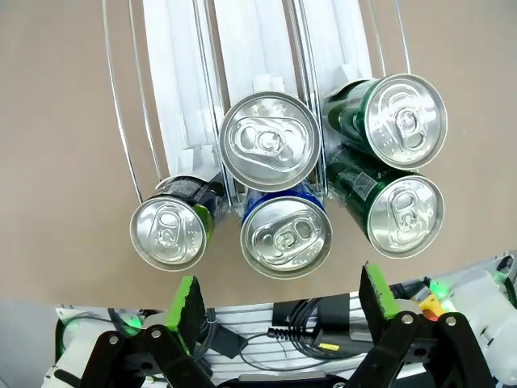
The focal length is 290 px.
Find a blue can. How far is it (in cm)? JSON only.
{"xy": [286, 234], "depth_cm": 16.1}
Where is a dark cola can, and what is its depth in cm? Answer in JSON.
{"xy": [167, 234], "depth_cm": 17.9}
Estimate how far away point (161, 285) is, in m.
0.34
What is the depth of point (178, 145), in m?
0.28
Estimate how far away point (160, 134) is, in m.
0.28
